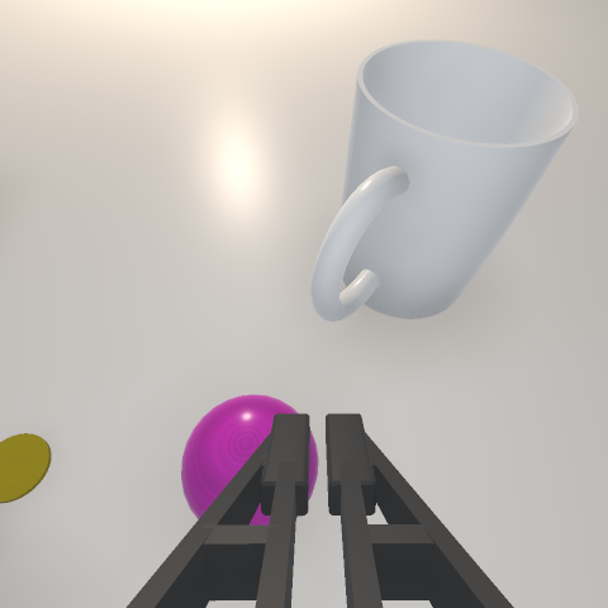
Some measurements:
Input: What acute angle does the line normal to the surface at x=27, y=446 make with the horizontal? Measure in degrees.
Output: ~90 degrees
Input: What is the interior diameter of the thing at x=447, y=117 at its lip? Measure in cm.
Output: ~7cm
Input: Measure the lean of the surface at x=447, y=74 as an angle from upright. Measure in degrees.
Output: ~0 degrees
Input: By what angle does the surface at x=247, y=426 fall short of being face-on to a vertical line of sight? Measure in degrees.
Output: ~13 degrees
